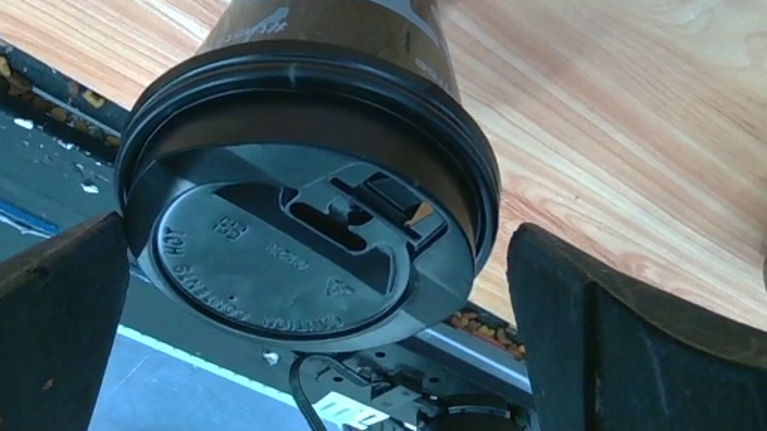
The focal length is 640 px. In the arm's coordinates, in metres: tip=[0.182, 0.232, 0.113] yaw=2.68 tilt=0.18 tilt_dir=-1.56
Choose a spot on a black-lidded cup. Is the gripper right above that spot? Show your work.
Black-lidded cup: at (309, 190)
Spot straight below the gripper: (315, 227)
Offset right in the image ≈ 0.001 m
Offset up in the image ≈ 0.024 m
Image right, in the arm's axes = (cos(yaw), sin(yaw)) = (cos(2.68), sin(2.68)) = (-0.895, 0.445)
Image up, in the arm's axes = (-sin(yaw), cos(yaw)) = (-0.445, -0.895)
Move = offset right × image right + offset up × image up = 0.001 × (-0.895, 0.445) + 0.024 × (-0.445, -0.895) = (-0.012, -0.021) m
New position = tip + move = (0.182, 0.232) + (-0.012, -0.021) = (0.170, 0.211) m
Distance to move = √((-0.012)² + (-0.021)²) = 0.024 m
Lined up (within 0.02 m)? 0.024 ≥ 0.02, so no
